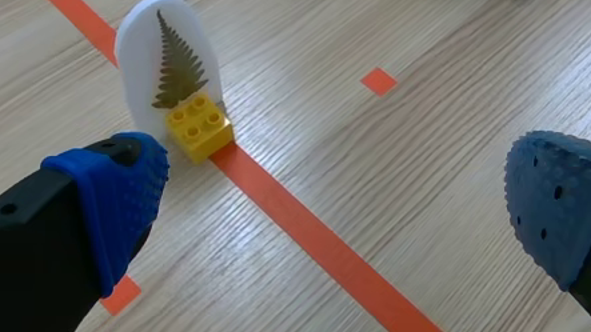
**What gripper opening do I need for the yellow brick?
(1) 64 millimeters
(2) 34 millimeters**
(2)

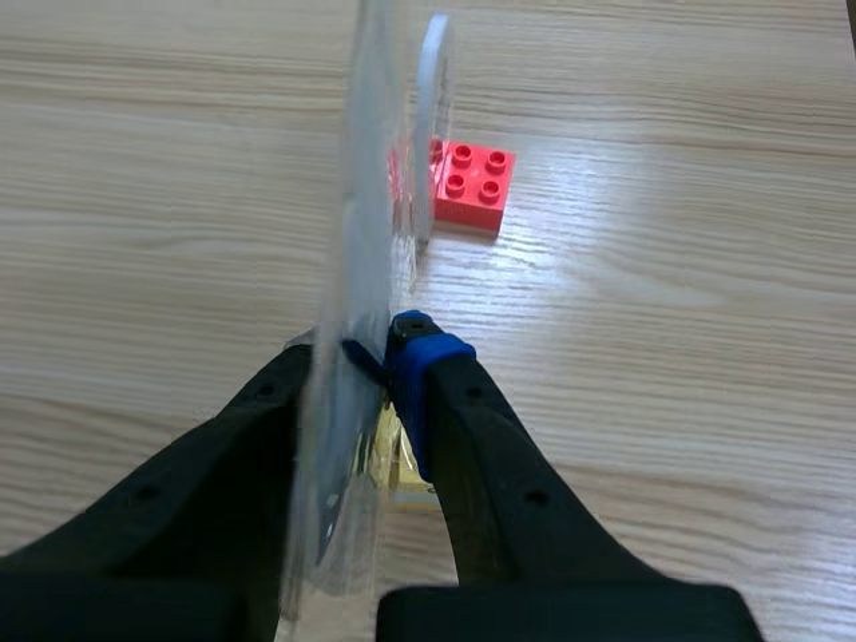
**What gripper opening do I need for the red block at (474, 183) in millimeters? A rough figure will do.**
32 millimeters

